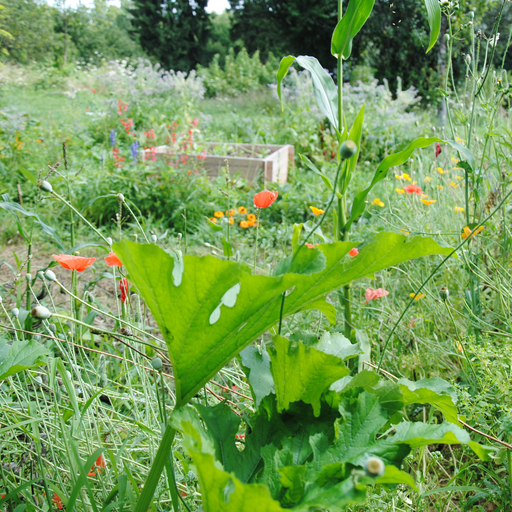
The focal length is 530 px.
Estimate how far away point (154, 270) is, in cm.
57.0
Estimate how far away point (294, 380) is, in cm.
62.0
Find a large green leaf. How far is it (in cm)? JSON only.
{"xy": [242, 297], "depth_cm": 58.1}
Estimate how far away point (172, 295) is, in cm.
58.1
